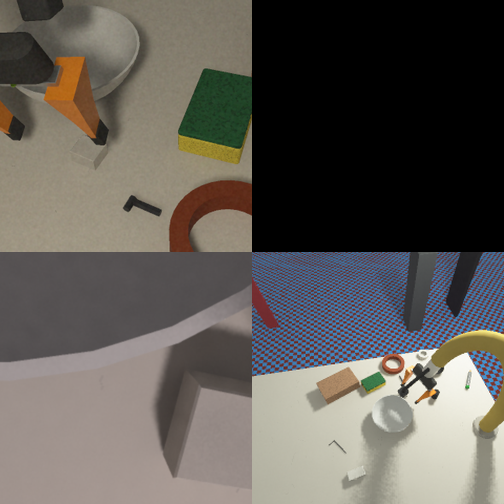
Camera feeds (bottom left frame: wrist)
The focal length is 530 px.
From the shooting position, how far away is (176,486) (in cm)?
15.2

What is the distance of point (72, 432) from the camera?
14.4 centimetres

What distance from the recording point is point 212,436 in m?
0.131

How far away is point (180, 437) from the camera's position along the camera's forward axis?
13.4cm

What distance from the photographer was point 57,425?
0.470 feet

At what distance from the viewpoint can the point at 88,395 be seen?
0.466 ft

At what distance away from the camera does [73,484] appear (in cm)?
14.8

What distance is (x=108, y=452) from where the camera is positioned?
14.7 cm
